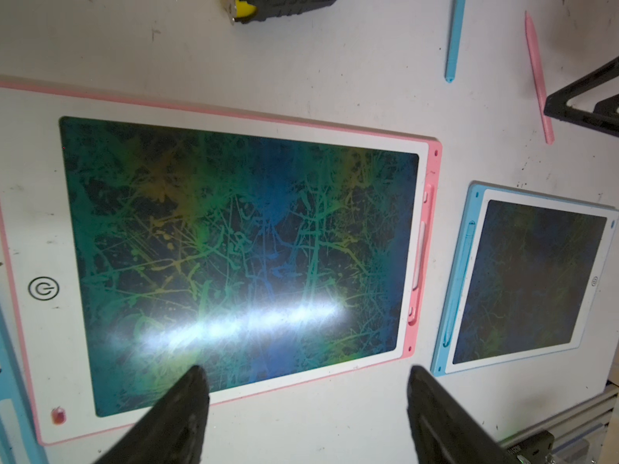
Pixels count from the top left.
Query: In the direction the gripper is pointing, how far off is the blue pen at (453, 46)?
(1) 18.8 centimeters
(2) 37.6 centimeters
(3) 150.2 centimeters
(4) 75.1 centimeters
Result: (1) 18.8 centimeters
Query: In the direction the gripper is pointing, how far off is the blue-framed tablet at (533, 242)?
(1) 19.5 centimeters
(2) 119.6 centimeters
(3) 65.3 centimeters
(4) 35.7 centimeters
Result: (1) 19.5 centimeters
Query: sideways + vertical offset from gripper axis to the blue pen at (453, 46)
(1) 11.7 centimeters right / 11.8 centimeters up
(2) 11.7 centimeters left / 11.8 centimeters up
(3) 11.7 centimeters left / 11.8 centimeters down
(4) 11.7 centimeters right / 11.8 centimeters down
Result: (1) 11.7 centimeters right / 11.8 centimeters up
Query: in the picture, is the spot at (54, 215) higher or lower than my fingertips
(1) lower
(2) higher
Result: (2) higher
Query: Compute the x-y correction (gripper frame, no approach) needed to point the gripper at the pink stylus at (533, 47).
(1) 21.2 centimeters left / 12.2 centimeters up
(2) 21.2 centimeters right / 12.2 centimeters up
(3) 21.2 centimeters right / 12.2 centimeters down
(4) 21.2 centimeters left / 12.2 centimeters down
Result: (2) 21.2 centimeters right / 12.2 centimeters up
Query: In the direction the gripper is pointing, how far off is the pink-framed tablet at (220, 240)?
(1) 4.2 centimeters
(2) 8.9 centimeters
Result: (2) 8.9 centimeters
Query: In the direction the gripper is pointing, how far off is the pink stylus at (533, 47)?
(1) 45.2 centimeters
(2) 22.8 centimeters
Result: (2) 22.8 centimeters
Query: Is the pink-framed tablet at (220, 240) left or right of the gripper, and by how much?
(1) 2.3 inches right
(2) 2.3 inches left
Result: (2) 2.3 inches left
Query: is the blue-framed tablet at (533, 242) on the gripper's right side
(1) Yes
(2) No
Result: (1) Yes
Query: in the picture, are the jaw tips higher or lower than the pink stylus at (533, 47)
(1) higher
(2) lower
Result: (2) lower
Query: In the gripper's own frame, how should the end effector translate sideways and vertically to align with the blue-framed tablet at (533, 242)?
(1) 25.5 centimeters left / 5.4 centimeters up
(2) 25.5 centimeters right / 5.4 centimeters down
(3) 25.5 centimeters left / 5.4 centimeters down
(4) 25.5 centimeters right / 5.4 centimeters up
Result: (2) 25.5 centimeters right / 5.4 centimeters down
